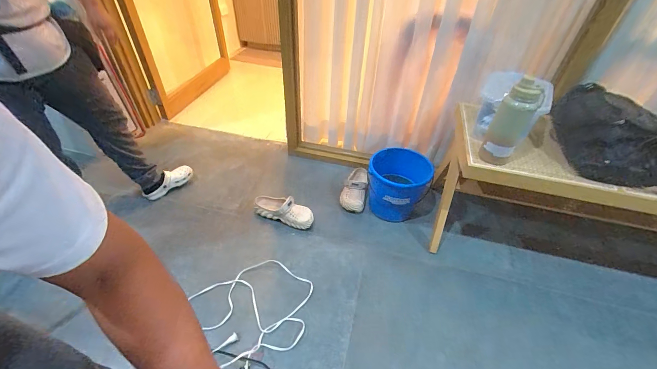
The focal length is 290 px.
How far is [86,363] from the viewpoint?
522 millimetres

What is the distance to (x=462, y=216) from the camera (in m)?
1.309

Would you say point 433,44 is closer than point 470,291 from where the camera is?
No

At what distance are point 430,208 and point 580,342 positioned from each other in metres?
0.660

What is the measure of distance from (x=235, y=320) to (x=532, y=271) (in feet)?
3.672

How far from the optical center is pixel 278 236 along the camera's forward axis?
4.022ft

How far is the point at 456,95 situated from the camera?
1409 mm

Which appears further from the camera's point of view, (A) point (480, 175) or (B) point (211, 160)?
(B) point (211, 160)

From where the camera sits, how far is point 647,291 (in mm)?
1075

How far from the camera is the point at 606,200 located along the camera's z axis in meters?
0.883

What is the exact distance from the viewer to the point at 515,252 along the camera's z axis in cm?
119.6

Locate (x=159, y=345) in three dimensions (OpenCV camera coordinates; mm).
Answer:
(-153, 146, 264)

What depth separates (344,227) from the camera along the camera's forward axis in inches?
50.64

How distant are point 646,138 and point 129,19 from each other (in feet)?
6.870

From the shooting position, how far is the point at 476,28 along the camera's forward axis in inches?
43.90

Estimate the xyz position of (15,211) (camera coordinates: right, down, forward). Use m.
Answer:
(-0.202, 0.017, 0.189)

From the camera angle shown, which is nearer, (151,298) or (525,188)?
(151,298)

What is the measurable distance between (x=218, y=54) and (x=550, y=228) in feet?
8.852

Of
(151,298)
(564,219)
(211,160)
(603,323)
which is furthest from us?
(211,160)

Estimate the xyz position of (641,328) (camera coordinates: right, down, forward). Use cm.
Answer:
(106.1, 48.7, 99.1)

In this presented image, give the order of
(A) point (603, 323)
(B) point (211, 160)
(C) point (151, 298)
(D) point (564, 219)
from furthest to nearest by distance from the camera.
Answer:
(B) point (211, 160)
(D) point (564, 219)
(A) point (603, 323)
(C) point (151, 298)

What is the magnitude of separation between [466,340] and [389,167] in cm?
74.3

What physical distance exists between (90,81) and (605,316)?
2081mm
